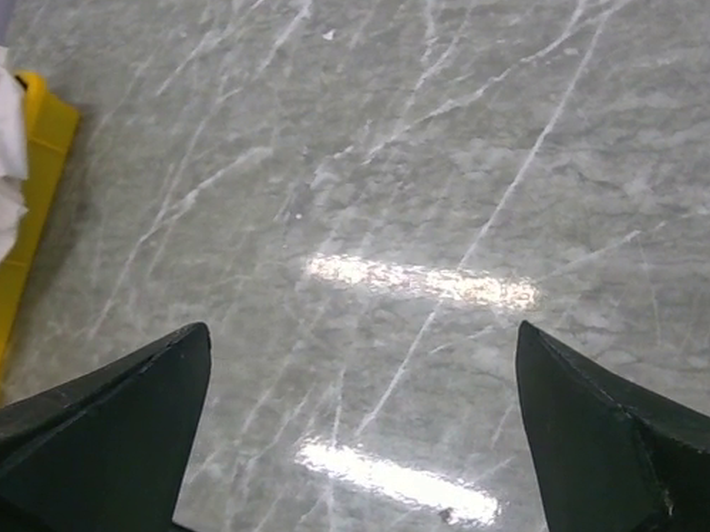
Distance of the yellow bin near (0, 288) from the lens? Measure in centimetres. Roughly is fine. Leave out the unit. 57
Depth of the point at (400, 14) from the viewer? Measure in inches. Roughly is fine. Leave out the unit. 17
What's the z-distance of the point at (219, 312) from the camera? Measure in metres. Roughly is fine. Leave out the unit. 0.47
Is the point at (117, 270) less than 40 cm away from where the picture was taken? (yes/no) no
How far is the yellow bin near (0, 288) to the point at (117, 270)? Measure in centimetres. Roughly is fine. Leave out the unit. 13
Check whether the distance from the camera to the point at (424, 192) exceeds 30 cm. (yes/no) yes
